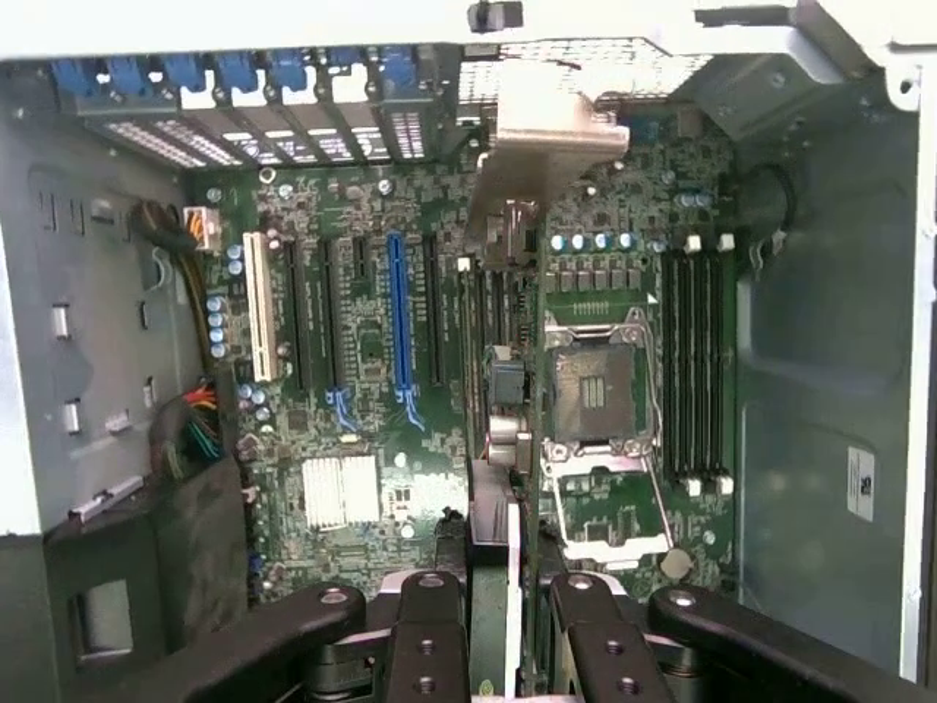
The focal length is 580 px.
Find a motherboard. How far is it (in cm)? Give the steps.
Pixel: (375, 347)
Edges: (237, 406), (734, 345)
Size in the image = sqrt((734 - 237)**2 + (406 - 345)**2) = 501 px
Real size ~ 31.0 cm
Distance from the camera = focal length * real size / size in the image = 580 * 31.0 / 501 = 35.9 cm
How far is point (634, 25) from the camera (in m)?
0.195
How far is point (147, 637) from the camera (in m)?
0.241
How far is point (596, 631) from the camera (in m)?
0.087
